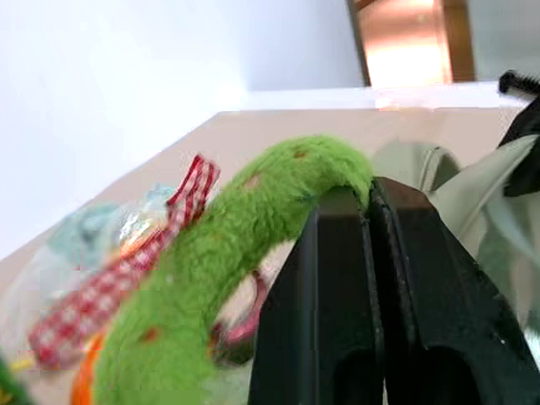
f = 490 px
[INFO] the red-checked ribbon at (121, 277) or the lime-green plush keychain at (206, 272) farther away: The red-checked ribbon
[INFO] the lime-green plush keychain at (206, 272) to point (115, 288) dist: 0.34 m
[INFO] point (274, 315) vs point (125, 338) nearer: Point (274, 315)
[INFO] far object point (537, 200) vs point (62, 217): Point (62, 217)
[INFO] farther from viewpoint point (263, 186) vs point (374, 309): Point (263, 186)
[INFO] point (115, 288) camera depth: 0.43 m
